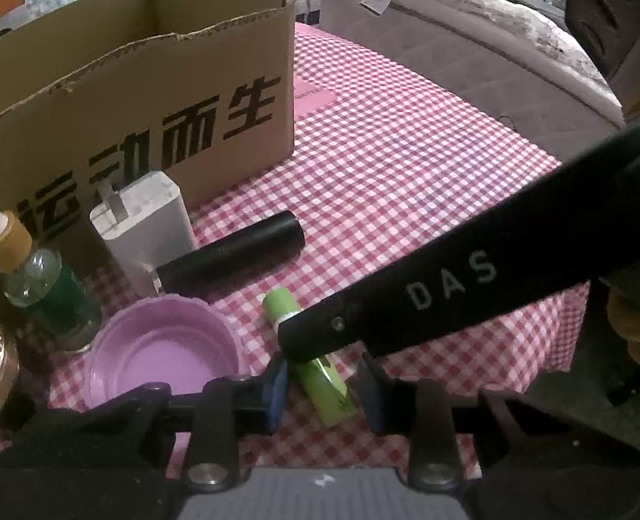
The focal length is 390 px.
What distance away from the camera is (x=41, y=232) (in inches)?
5.95

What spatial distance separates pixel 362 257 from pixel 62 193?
0.15 meters

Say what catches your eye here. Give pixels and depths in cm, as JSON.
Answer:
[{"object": "white charger", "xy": [143, 228], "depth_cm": 16.1}, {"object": "open cardboard box", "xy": [112, 88], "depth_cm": 13.6}, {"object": "black cylinder", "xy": [236, 254], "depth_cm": 18.0}, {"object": "bed", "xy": [449, 21], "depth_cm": 50.2}, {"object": "purple lid", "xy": [164, 353], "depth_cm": 16.4}, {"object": "green dropper bottle", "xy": [34, 275], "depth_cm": 12.6}]

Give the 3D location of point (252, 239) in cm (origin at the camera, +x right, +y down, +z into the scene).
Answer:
(-3.2, -1.0, 18.4)

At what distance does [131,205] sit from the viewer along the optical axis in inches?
6.33

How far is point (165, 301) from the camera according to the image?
0.522 ft

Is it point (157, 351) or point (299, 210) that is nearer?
point (157, 351)

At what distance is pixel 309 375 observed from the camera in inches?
5.77

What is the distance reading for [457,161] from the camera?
0.856 feet

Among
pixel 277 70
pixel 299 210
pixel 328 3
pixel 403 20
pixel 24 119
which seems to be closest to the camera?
pixel 24 119

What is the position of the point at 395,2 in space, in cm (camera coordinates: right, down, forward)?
(12.7, -43.9, 54.9)

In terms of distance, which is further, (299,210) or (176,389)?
(299,210)

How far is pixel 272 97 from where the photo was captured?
0.671 feet

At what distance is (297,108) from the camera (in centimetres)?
29.4

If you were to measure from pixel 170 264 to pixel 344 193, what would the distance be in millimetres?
111

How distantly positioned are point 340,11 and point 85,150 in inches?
27.29

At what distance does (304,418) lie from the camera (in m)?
0.15

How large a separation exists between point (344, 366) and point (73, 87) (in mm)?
166
